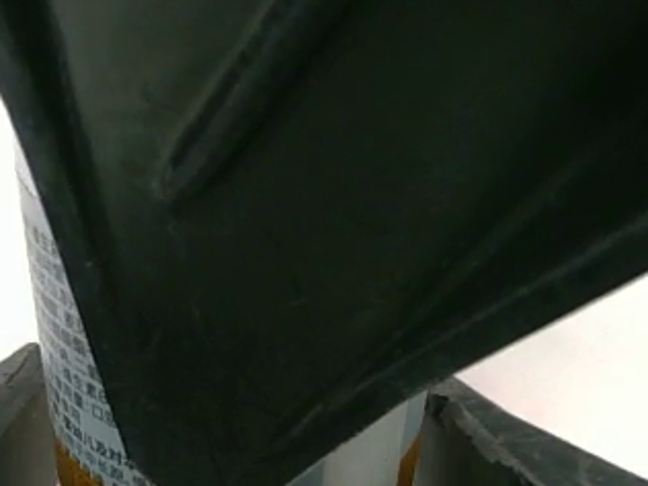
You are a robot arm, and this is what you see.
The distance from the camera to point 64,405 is 9 centimeters.
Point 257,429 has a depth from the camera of 7 centimeters.
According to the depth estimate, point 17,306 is 42 centimeters from the camera.
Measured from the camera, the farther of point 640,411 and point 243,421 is point 640,411.
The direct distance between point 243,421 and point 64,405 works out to 4 centimeters.
